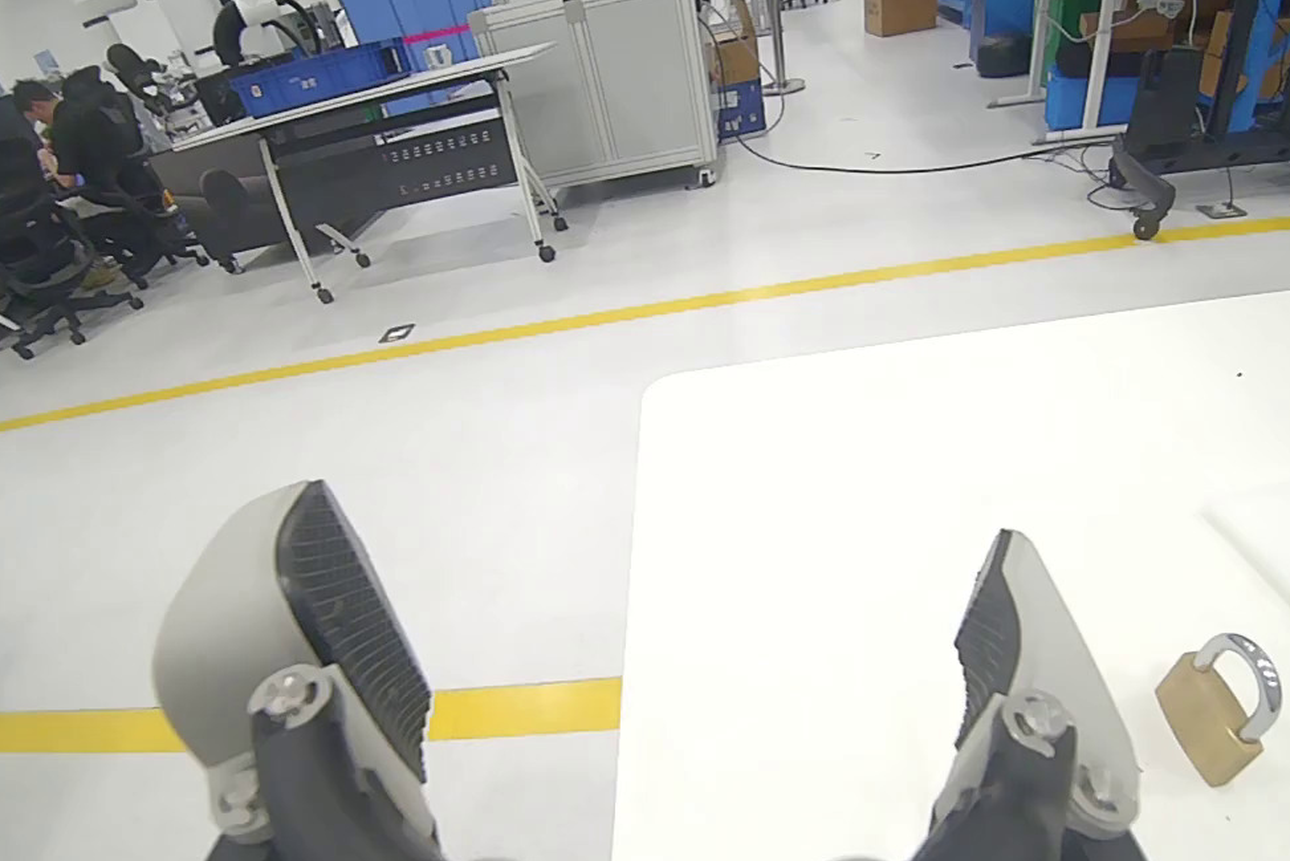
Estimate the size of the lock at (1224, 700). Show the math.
Actual span ≈ 4.4 cm
Edge pixels: (1193, 651), (1259, 755)
Span in pixels = √((1259 − 1193)² + (755 − 651)²) = 123 px
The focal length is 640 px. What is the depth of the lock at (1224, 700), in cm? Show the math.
Distance = focal length × actual span / span in pixels = 640 × 4.4 / 123 = 22.9 cm
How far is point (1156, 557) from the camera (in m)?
0.327
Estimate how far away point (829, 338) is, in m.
1.945
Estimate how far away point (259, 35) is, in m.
3.045
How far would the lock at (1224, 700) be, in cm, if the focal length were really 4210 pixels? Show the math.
Distance = focal length × actual span / span in pixels = 4210 × 4.4 / 123 = 150.6 cm
